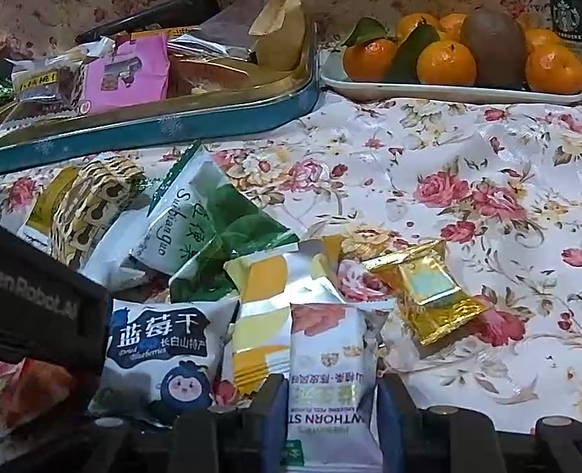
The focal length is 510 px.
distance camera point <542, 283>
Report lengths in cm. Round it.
about 19 cm
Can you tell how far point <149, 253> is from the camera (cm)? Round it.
about 22 cm
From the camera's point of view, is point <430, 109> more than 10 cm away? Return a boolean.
true
